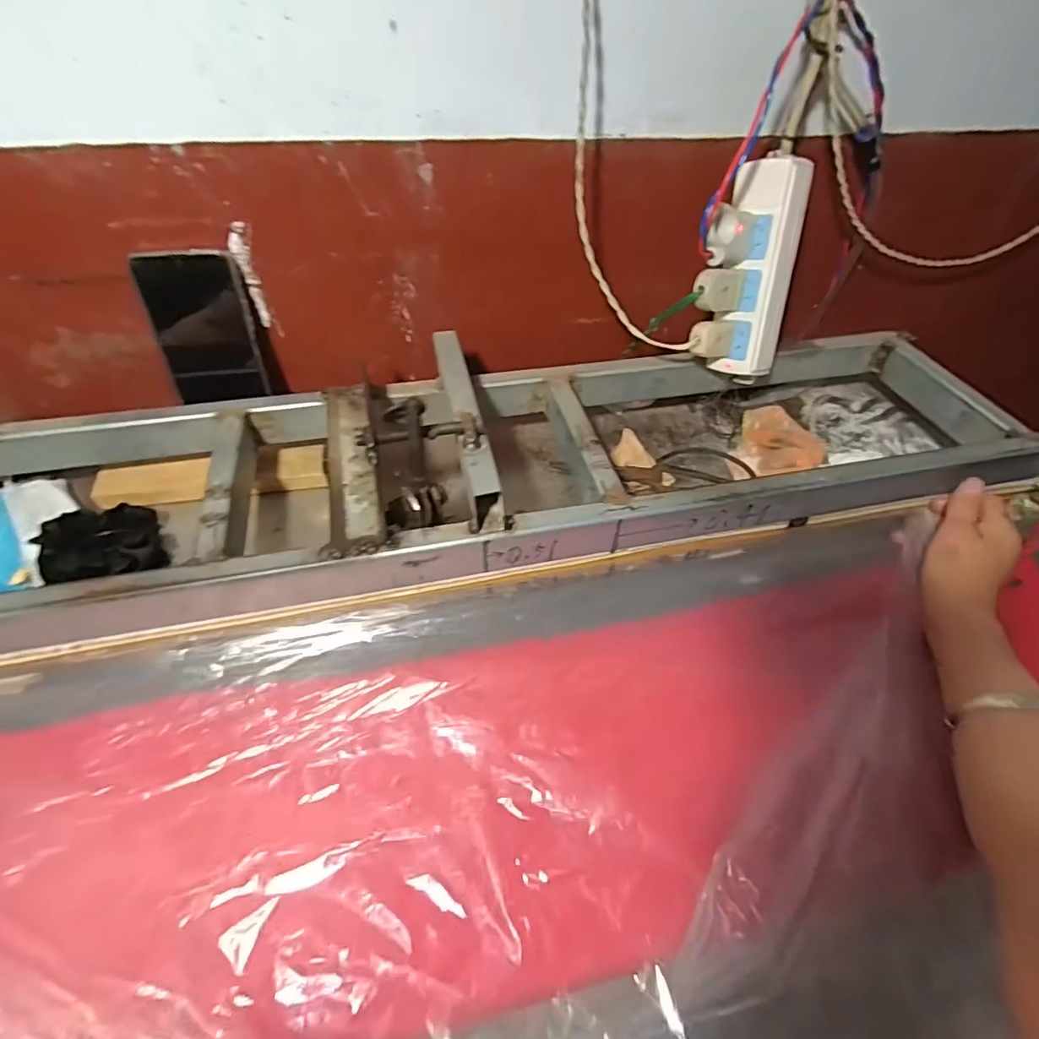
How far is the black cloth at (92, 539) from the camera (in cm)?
43.8
